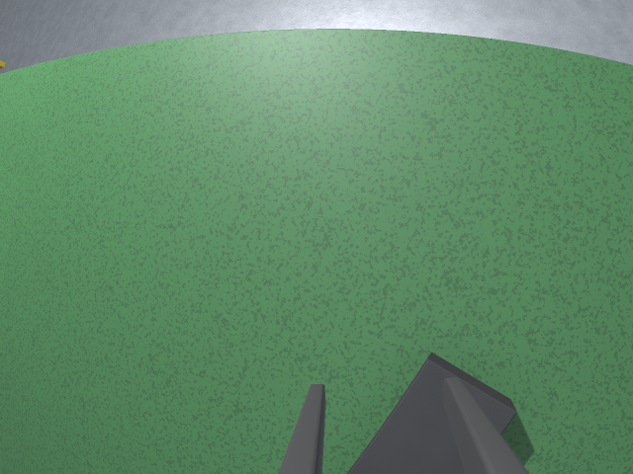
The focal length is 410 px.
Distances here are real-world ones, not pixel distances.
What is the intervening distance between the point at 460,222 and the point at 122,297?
0.33 meters

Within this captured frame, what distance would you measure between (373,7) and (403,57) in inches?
42.17

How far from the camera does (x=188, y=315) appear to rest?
358 millimetres

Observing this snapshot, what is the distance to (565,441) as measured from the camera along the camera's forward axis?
243 mm

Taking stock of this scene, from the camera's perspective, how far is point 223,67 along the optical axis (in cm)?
38.2

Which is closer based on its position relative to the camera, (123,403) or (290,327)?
(290,327)

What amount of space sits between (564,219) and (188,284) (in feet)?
1.05

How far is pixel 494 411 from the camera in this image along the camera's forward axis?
236mm

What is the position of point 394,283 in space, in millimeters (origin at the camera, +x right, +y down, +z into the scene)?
(58, 35, 303)

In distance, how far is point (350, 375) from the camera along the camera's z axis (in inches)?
12.00

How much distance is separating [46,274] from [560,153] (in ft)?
1.83

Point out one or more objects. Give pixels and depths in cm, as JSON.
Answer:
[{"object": "box", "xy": [427, 425], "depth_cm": 24.9}]

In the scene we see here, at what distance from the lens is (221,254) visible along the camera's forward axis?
0.35 m

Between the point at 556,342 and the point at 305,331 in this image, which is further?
the point at 305,331

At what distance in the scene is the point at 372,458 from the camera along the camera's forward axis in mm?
257

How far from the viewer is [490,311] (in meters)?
0.28

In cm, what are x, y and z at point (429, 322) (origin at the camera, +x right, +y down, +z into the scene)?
(8.3, 6.3, 29.1)
